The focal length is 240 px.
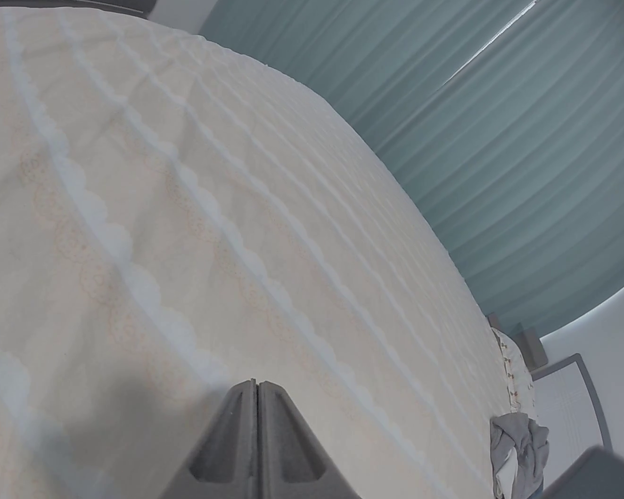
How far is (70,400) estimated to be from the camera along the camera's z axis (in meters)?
0.055

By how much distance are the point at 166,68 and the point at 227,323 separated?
343mm

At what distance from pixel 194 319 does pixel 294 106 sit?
1.921 feet

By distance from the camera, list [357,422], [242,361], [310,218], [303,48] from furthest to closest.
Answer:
[303,48]
[310,218]
[357,422]
[242,361]

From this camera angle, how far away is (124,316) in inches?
3.56

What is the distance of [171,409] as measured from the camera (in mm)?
85

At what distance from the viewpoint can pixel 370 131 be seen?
1400mm

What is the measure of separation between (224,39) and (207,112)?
6.555 feet

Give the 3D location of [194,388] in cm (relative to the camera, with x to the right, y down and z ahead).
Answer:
(-5.5, 6.9, 9.8)

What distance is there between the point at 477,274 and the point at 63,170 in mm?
1796

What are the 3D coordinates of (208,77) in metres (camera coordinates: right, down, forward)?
(-0.149, -0.276, 0.314)

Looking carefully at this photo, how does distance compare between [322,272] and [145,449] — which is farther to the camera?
[322,272]

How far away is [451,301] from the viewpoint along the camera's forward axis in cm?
62.4

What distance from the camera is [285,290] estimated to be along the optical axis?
0.183 meters

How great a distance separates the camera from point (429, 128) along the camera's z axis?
1275 mm

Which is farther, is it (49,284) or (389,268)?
(389,268)

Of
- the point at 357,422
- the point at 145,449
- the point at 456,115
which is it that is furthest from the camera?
the point at 456,115

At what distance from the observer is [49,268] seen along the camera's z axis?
0.071 metres

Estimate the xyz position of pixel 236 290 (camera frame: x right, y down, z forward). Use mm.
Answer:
(-48, 26, 150)

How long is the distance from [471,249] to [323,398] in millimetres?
1575

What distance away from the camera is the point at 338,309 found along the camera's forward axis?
0.222 metres

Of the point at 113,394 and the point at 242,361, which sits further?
the point at 242,361

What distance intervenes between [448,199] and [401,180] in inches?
11.53
